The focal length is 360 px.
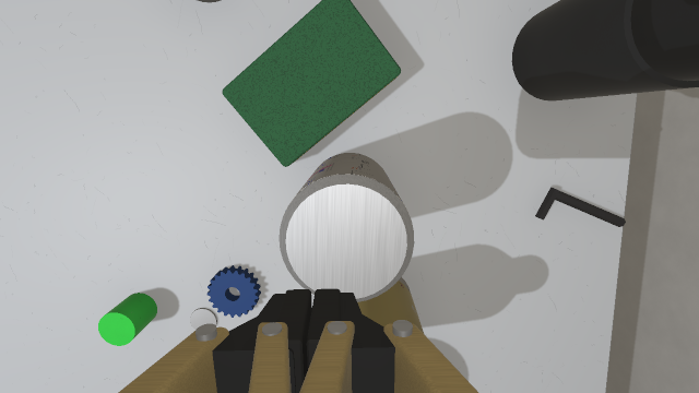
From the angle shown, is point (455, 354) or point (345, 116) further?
point (455, 354)

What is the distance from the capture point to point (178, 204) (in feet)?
0.968

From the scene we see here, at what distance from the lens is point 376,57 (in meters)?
0.243

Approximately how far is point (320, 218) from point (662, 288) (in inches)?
27.99

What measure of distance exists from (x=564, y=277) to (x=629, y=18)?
21.6cm

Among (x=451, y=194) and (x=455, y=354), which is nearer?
(x=451, y=194)

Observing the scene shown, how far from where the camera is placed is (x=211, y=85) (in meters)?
0.275

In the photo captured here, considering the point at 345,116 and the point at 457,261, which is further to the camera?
the point at 457,261

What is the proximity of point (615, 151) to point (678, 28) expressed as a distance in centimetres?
10.2

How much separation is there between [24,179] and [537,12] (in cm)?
42.0

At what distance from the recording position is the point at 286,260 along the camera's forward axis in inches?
6.90

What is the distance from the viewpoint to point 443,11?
0.859 ft

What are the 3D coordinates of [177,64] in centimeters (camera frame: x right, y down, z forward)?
(-13.0, -10.0, 27.2)

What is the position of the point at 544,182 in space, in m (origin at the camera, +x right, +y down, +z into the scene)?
(0.155, -0.011, 0.287)

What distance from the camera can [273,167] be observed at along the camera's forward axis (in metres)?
0.287

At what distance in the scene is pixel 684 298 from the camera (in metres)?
0.566

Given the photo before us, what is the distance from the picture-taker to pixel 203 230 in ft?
0.982
